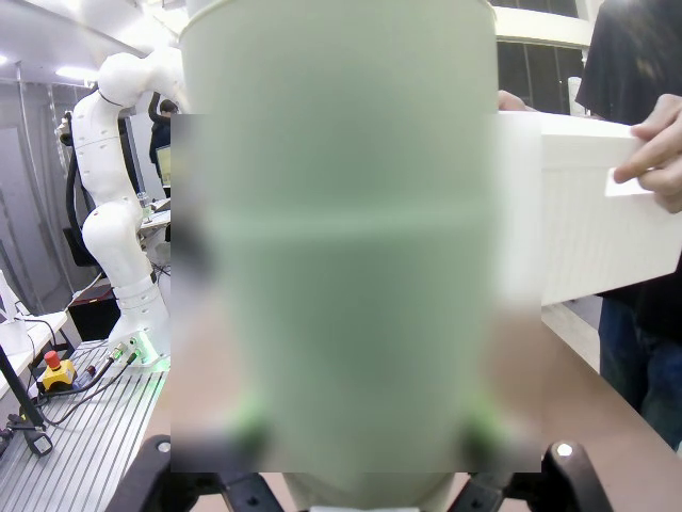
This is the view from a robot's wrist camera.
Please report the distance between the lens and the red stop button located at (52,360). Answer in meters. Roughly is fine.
The red stop button located at (52,360) sits about 0.75 meters away.
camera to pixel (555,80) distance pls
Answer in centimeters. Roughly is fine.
That's 525 centimeters.
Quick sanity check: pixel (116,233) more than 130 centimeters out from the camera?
No
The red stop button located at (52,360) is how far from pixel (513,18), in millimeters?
About 6970 millimeters, straight-line.
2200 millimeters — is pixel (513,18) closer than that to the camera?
No
